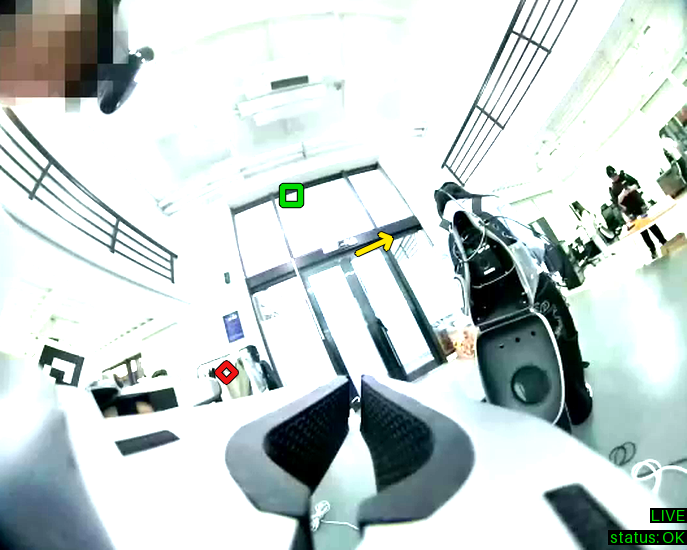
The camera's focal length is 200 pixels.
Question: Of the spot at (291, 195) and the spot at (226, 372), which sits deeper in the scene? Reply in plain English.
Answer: That's the spot at (291, 195).

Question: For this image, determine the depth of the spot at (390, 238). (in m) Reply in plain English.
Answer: Its depth is about 3.80 meters.

